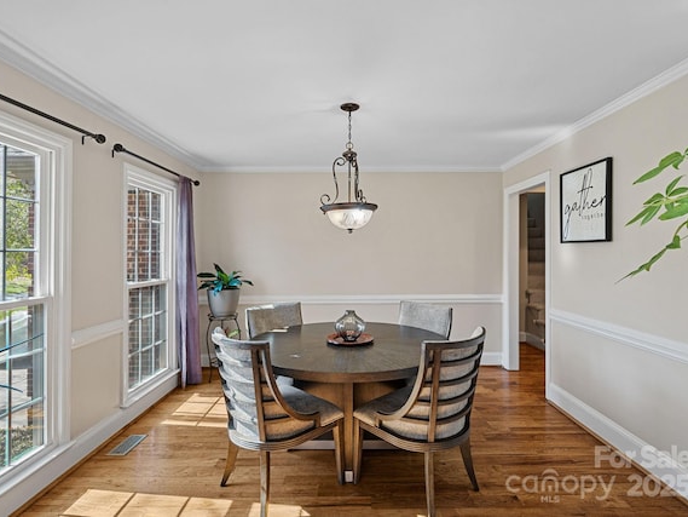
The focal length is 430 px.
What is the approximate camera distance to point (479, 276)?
5187 millimetres

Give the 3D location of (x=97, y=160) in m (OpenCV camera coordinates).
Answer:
(-1.73, -0.69, 2.96)

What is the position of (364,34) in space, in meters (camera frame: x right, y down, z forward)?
(0.10, -1.06, 2.04)

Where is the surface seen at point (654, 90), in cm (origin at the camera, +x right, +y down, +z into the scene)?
(189, -102, 266)

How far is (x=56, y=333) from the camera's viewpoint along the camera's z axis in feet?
8.29

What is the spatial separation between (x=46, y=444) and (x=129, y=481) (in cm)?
53

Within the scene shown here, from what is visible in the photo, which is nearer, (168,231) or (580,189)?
(580,189)

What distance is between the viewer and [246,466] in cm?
274

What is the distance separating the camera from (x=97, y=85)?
8.54 ft

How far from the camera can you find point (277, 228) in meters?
5.08

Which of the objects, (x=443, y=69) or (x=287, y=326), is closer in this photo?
(x=443, y=69)

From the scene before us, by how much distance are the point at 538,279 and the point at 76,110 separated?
6.39 meters

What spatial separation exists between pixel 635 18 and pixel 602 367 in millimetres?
2319

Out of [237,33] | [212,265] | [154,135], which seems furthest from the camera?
[212,265]

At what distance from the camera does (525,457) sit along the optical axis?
2.88 m

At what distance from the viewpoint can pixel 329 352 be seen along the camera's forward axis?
2672mm

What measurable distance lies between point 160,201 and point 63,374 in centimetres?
205

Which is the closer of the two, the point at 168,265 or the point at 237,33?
the point at 237,33

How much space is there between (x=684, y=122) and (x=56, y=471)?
4.14 meters

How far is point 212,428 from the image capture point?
3328mm

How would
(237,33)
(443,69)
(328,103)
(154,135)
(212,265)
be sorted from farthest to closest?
(212,265), (154,135), (328,103), (443,69), (237,33)

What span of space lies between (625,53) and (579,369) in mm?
2346

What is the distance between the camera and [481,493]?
245 centimetres
